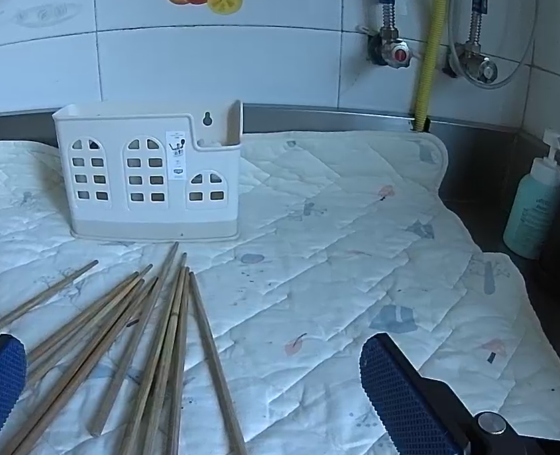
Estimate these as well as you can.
depth at the spot at pixel <177, 199>: 416 mm.
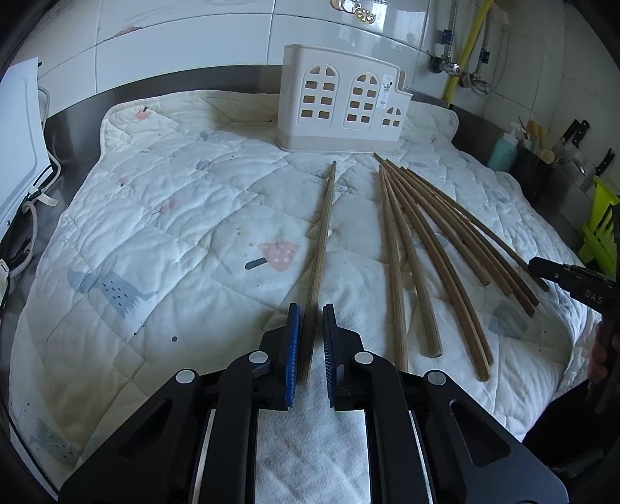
depth at the spot at pixel <476, 357>: 112 mm.
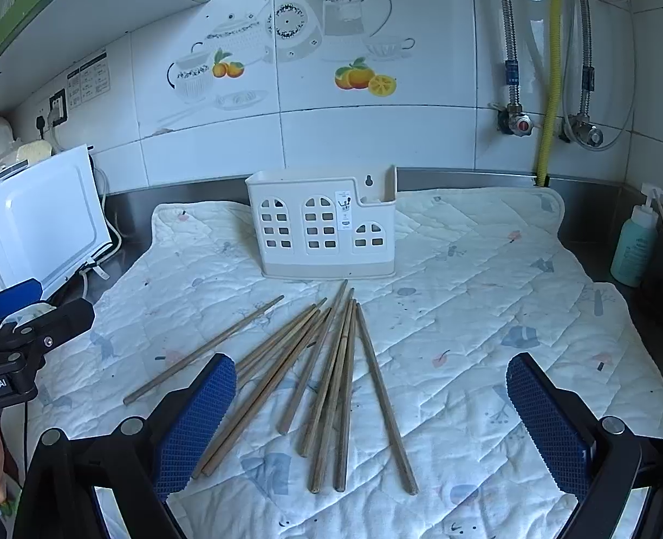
depth at the spot at pixel <384, 391>: 277 mm.
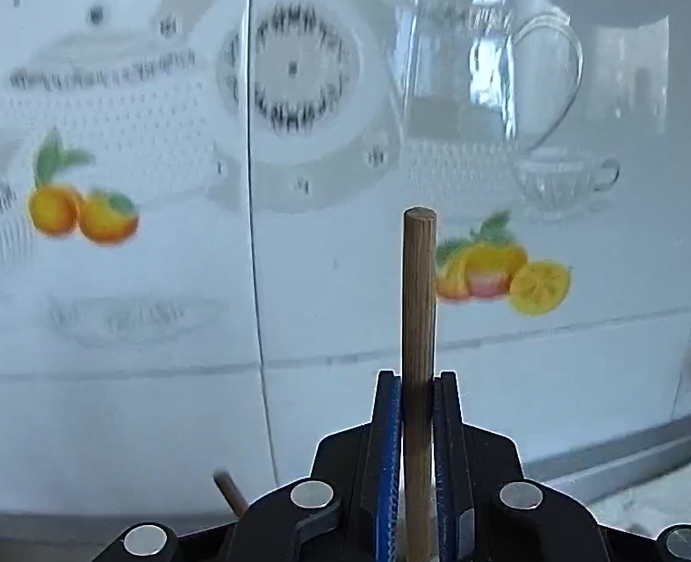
depth at the spot at pixel <323, 234>: 292 mm.
